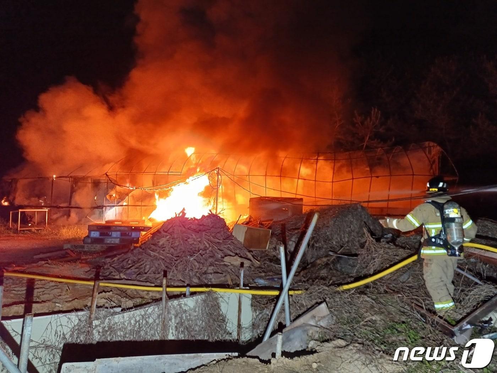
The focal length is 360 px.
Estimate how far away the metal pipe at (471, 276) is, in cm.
505.1
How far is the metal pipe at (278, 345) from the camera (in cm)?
380.1
